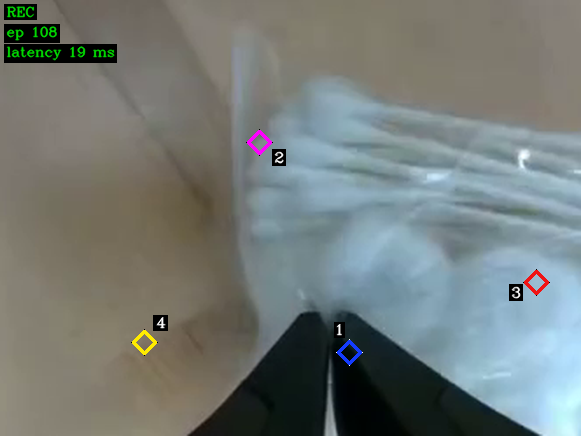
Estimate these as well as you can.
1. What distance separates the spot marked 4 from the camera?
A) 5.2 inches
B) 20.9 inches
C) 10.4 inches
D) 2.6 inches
A) 5.2 inches
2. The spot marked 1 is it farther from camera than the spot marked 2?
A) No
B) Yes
A) No
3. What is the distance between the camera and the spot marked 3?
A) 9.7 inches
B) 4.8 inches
B) 4.8 inches
